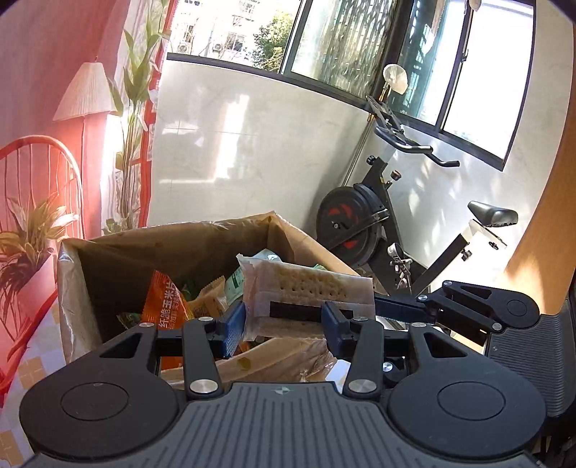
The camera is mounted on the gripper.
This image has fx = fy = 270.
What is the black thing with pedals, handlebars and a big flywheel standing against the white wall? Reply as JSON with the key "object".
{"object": "exercise bike"}
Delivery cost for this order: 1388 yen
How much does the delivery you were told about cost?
1388 yen
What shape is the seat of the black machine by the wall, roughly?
Roughly triangular, like a saddle
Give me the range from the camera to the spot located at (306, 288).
Estimated at 0.157 m.
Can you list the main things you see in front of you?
There is an open box of packaged items, a clear pack with a dark band, an exercise bike, a lamp, a chair, plants and windows.
